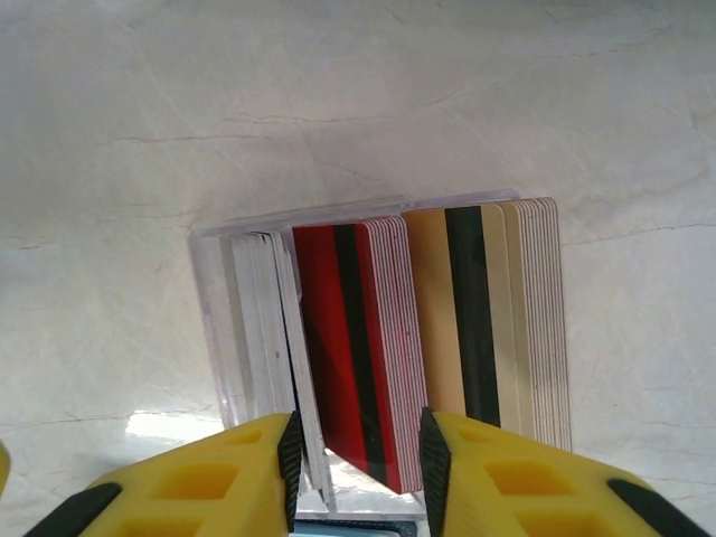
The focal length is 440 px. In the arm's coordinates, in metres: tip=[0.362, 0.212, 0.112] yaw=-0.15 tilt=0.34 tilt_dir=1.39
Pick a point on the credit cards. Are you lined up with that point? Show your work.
Credit cards: pixel (358, 337)
Going straight down, the gripper lands at: (357, 374)
Offset right in the picture ≈ 0.000 m
Offset up in the picture ≈ 0.011 m
Picture right, in the arm's axes = (cos(yaw), sin(yaw)) = (cos(-0.15), sin(-0.15)) = (0.989, -0.149)
Picture up, in the arm's axes = (-sin(yaw), cos(yaw)) = (0.149, 0.989)
Move = offset right * picture right + offset up * picture up = 0.000 * (0.989, -0.149) + 0.011 * (0.149, 0.989) = (0.002, 0.011) m
New position = tip + move = (0.362, 0.212) + (0.002, 0.011) = (0.364, 0.223) m
Length of the move = sqrt(0.002^2 + 0.011^2) = 0.011 m
Lined up (within 0.02 m)? 0.011 < 0.02, so yes
